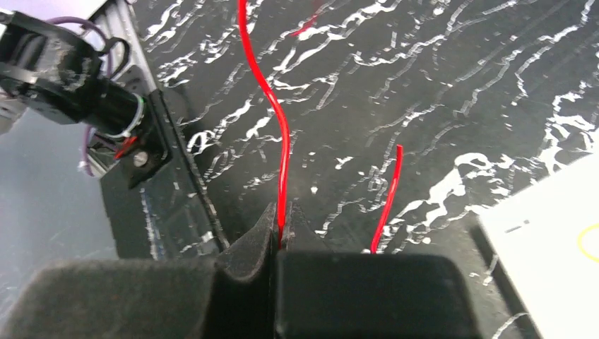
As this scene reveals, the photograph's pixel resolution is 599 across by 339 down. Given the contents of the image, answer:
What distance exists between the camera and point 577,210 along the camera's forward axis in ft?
0.569

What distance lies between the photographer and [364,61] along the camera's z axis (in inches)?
11.43

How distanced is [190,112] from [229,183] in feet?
0.400

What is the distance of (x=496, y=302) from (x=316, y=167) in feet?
0.532

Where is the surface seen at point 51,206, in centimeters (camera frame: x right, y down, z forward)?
(-35.3, 4.8, 43.1)

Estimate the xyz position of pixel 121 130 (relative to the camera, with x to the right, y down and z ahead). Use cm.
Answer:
(-22.2, -5.3, 37.9)

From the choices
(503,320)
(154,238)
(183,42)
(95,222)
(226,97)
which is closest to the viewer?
(503,320)

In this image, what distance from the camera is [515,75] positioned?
23.0cm

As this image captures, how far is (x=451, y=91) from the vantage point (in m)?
0.246

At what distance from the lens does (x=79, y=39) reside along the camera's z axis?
305 millimetres

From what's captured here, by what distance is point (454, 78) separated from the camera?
249mm

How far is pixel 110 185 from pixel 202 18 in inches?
10.18

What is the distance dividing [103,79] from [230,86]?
14.4cm

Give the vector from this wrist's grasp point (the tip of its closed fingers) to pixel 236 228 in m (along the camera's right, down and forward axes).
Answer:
(-0.051, 0.035, 0.138)

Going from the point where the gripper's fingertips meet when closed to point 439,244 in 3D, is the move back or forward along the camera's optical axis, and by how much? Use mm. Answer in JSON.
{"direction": "forward", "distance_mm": 64}

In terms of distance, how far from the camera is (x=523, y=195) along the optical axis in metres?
0.156

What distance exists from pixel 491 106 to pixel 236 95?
25.0 cm

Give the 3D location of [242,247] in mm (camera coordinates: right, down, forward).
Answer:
(-16, 21, 88)

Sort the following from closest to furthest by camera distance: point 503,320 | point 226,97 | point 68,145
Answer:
1. point 503,320
2. point 226,97
3. point 68,145

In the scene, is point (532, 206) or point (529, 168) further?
point (529, 168)

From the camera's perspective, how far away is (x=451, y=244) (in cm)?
21.0

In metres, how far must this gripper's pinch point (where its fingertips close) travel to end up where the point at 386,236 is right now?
0.113

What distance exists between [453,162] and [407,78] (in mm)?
87

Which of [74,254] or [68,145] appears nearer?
[74,254]

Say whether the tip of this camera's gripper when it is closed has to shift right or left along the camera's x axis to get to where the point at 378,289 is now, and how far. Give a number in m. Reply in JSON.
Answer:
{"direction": "right", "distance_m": 0.016}

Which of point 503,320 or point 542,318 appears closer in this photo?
point 542,318

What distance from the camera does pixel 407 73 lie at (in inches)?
10.52
